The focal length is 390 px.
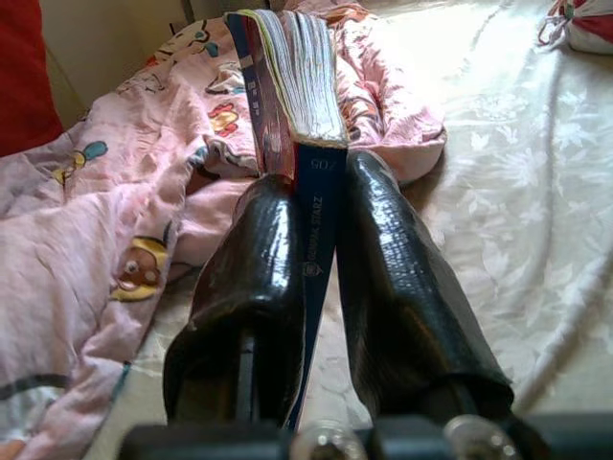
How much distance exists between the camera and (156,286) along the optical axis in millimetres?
384

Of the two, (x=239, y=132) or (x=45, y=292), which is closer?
(x=45, y=292)

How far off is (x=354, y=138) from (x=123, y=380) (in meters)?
0.401

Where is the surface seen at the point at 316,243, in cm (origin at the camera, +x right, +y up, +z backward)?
(0.3, -0.4, -8.5)

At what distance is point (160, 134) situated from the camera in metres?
0.713

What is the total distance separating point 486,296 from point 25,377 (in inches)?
15.89

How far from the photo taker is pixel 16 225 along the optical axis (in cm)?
39.8

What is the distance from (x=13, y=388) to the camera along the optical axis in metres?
0.304

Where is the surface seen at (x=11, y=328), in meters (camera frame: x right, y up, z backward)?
(-0.243, -0.084, -0.316)

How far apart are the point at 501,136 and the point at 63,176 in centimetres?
69.8

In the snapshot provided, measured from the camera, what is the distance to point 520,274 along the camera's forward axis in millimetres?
365

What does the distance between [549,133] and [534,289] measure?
0.295 m

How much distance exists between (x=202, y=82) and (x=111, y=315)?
2.146 ft

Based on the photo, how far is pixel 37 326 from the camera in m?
0.326

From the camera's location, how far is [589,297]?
1.095 ft

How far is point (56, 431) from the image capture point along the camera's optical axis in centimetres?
30.3

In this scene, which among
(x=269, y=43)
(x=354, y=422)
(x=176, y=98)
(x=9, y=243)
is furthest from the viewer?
(x=176, y=98)

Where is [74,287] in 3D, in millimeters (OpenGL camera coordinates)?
(-214, -56, -354)

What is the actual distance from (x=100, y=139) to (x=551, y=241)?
708 millimetres

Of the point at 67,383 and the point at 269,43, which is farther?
the point at 67,383

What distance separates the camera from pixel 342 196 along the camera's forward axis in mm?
81

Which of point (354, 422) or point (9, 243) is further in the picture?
point (9, 243)

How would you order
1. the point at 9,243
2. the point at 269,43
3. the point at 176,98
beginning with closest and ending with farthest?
the point at 269,43 < the point at 9,243 < the point at 176,98
